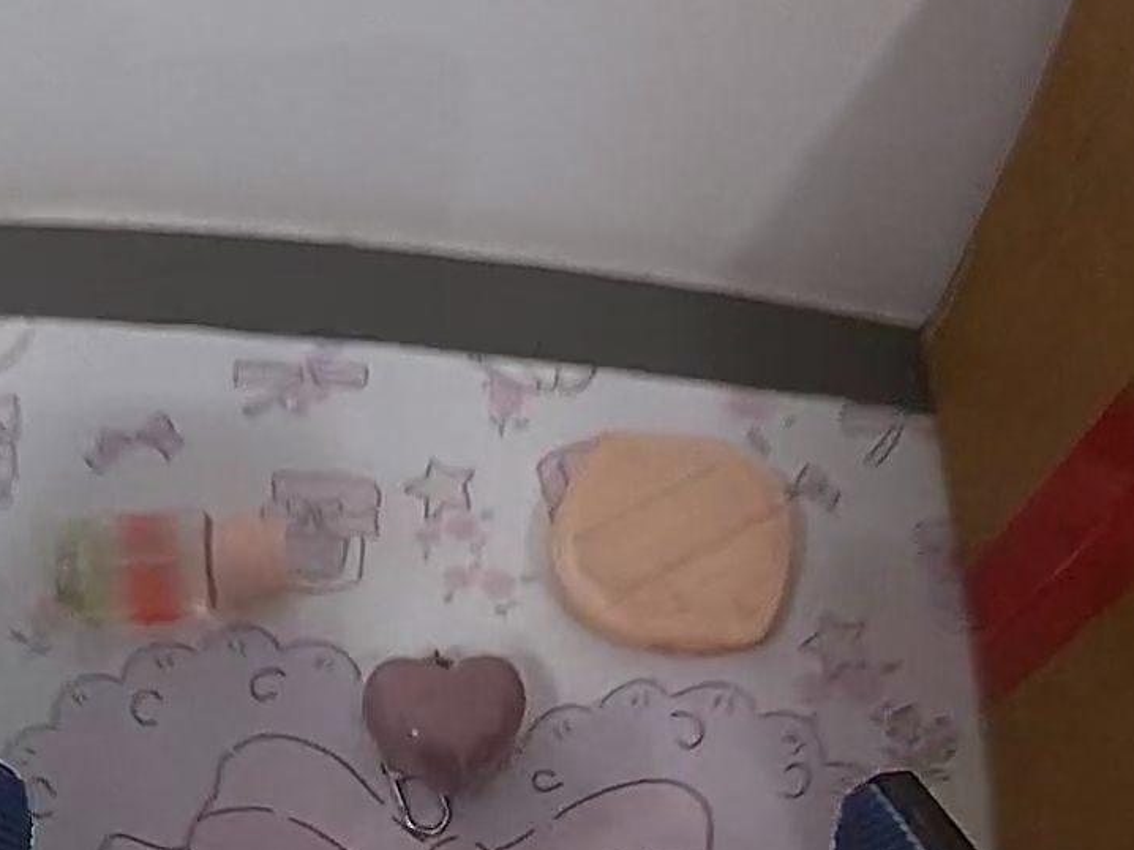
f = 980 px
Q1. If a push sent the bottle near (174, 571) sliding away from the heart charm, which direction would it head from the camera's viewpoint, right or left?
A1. Left

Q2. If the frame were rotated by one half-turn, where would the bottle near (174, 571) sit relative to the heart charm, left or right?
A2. Right

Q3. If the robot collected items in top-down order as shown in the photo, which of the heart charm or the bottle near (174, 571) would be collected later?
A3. The heart charm

